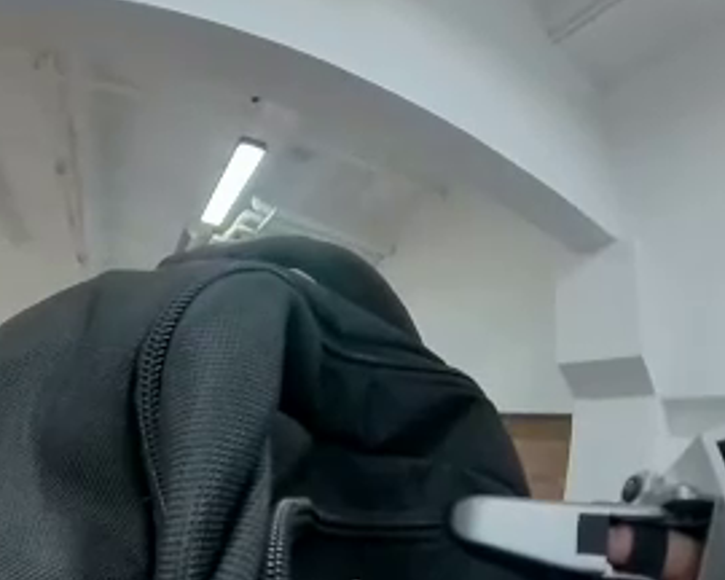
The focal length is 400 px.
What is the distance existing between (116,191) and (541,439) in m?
4.41

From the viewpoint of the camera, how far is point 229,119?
10.041 ft

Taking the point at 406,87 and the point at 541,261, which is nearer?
the point at 406,87

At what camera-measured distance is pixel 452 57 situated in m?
1.48

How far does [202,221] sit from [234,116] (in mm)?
943

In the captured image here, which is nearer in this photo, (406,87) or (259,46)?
(259,46)

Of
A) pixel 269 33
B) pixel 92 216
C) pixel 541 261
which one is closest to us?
pixel 269 33

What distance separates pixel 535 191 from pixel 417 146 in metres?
0.51

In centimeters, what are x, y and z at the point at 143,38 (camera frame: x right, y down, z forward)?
(-54.0, -73.8, 98.1)

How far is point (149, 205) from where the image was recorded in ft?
13.78

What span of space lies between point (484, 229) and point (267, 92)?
2021 millimetres

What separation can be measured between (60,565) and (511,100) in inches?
73.91

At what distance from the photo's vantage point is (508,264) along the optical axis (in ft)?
8.76

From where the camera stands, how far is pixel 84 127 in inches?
113.91

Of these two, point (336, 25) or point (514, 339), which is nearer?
point (336, 25)

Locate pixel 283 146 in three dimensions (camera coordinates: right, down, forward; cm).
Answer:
(-56.7, -113.8, 318.5)

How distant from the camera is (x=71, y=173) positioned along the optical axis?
132.47 inches

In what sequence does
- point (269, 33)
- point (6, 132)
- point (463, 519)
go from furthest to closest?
1. point (6, 132)
2. point (269, 33)
3. point (463, 519)

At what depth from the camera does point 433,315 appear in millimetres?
3224

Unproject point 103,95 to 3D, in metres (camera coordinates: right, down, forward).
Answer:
(-1.821, -1.612, 2.648)

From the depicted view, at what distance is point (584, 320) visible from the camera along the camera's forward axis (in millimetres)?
1913

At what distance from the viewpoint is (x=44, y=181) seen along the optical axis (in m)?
3.76

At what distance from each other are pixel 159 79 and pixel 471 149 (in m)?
2.33
